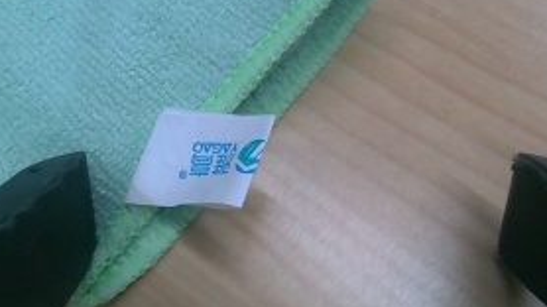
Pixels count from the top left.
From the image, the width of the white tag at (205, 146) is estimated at 2 centimetres.
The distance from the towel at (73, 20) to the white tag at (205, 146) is 5 centimetres.
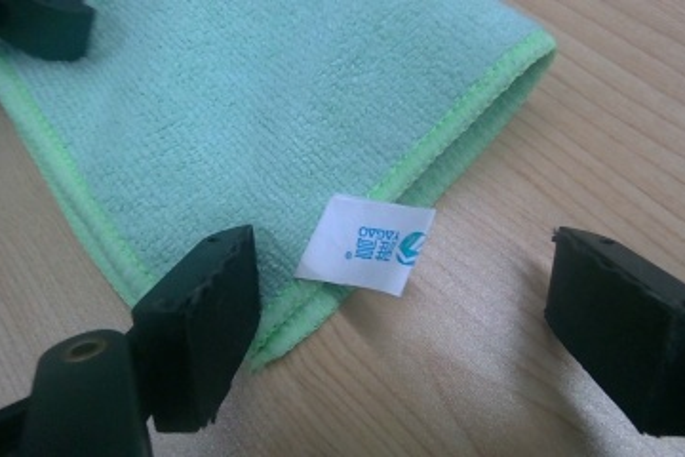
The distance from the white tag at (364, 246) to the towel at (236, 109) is 5 centimetres.
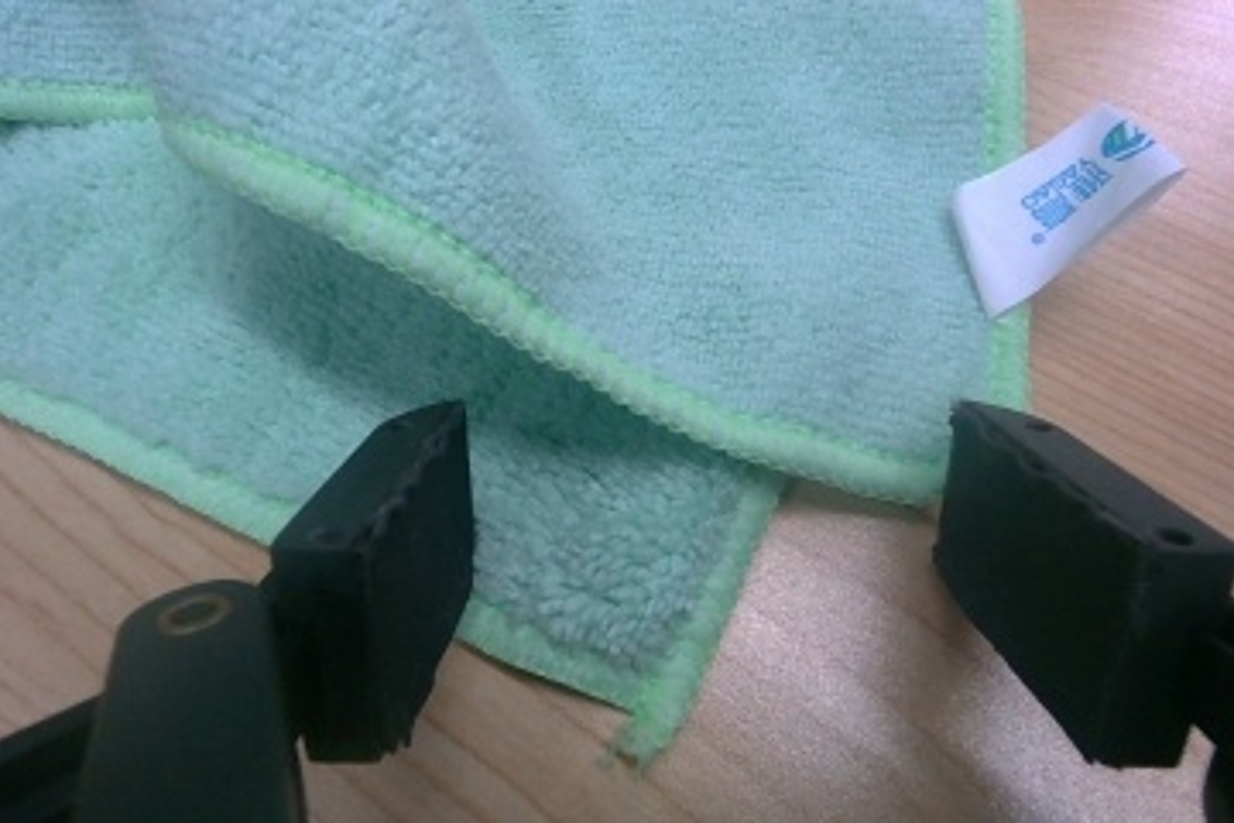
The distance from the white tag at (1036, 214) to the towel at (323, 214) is 9 centimetres.
